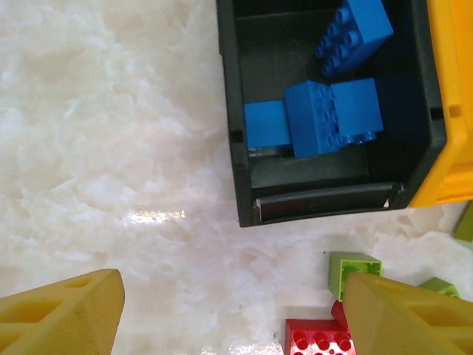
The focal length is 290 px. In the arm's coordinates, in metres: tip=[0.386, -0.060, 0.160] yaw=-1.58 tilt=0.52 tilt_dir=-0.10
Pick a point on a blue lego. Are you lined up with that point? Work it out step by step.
Blue lego: pixel (360, 27)
Where the gripper would land: (224, 233)
Offset right in the picture ~ 0.080 m
Offset up in the picture ~ 0.132 m
Picture right, in the arm's axes = (cos(yaw), sin(yaw)) = (cos(-1.58), sin(-1.58)) = (-0.009, -1.000)
Picture up, in the arm's axes = (-sin(yaw), cos(yaw)) = (1.000, -0.009)
Move = offset right * picture right + offset up * picture up = 0.080 * (-0.009, -1.000) + 0.132 * (1.000, -0.009) = (0.131, -0.081) m
Target = tip + move = (0.386, -0.060) + (0.131, -0.081) = (0.517, -0.141) m
Length of the move = sqrt(0.131**2 + (-0.081)**2) = 0.154 m
Lined up (within 0.02 m)? 0.154 >= 0.02, so no
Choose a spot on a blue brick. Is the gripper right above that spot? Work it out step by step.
Blue brick: pixel (267, 123)
Where the gripper would land: (224, 233)
Offset right in the picture ~ 0.028 m
Offset up in the picture ~ 0.080 m
Picture right, in the arm's axes = (cos(yaw), sin(yaw)) = (cos(-1.58), sin(-1.58)) = (-0.009, -1.000)
Picture up, in the arm's axes = (-sin(yaw), cos(yaw)) = (1.000, -0.009)
Move = offset right * picture right + offset up * picture up = 0.028 * (-0.009, -1.000) + 0.080 * (1.000, -0.009) = (0.080, -0.029) m
Target = tip + move = (0.386, -0.060) + (0.080, -0.029) = (0.466, -0.089) m
Length of the move = sqrt(0.080**2 + (-0.029)**2) = 0.085 m
Lined up (within 0.02 m)? 0.085 >= 0.02, so no
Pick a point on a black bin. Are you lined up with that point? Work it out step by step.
Black bin: pixel (268, 38)
Where the gripper would land: (224, 233)
Offset right in the picture ~ 0.036 m
Offset up in the picture ~ 0.160 m
Picture right, in the arm's axes = (cos(yaw), sin(yaw)) = (cos(-1.58), sin(-1.58)) = (-0.009, -1.000)
Picture up, in the arm's axes = (-sin(yaw), cos(yaw)) = (1.000, -0.009)
Move = offset right * picture right + offset up * picture up = 0.036 * (-0.009, -1.000) + 0.160 * (1.000, -0.009) = (0.160, -0.037) m
Target = tip + move = (0.386, -0.060) + (0.160, -0.037) = (0.546, -0.097) m
Length of the move = sqrt(0.160**2 + (-0.037)**2) = 0.164 m
Lined up (within 0.02 m)? 0.164 >= 0.02, so no
